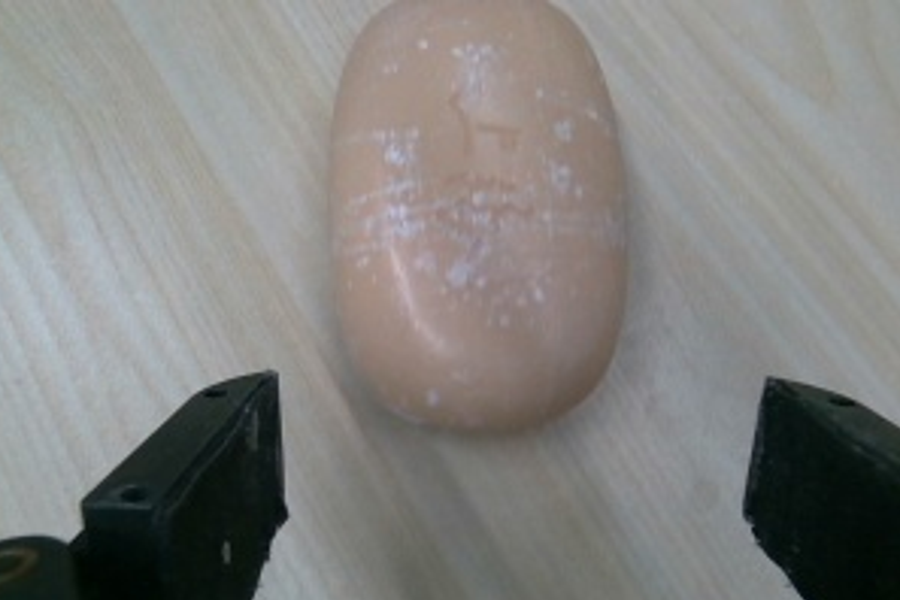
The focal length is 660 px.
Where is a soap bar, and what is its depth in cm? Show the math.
Position in the image: (477, 146)
Endpoints: (331, 215), (622, 215)
Size in pixels = 622 - 331 = 291 px
Actual size ≈ 5.5 cm
Distance from the camera = focal length · actual size / size in pixels = 660 · 5.5 / 291 = 12.5 cm
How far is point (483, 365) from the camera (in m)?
0.118
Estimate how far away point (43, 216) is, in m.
0.144
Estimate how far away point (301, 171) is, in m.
0.147
